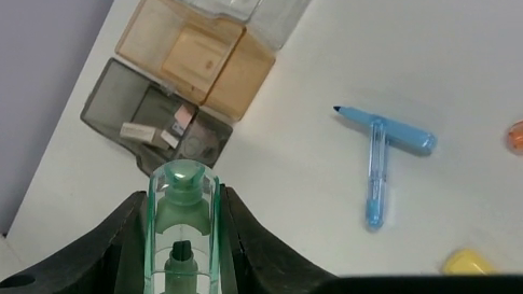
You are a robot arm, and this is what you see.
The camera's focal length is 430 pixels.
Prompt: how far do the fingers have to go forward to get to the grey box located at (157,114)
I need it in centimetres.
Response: Estimated 26.8 cm.

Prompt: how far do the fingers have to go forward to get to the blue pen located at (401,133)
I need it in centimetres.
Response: Estimated 12.2 cm.

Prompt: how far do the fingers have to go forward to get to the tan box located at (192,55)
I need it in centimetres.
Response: Estimated 31.3 cm.

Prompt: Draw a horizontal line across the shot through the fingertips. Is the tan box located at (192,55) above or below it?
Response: In the shot, the tan box located at (192,55) is above the fingertips.

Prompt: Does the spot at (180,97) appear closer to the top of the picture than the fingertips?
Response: Yes.

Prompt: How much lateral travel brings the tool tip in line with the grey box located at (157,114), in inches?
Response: From here, 1.6 in to the left.

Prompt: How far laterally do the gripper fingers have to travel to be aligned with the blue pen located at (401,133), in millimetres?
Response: 153 mm to the right or so.

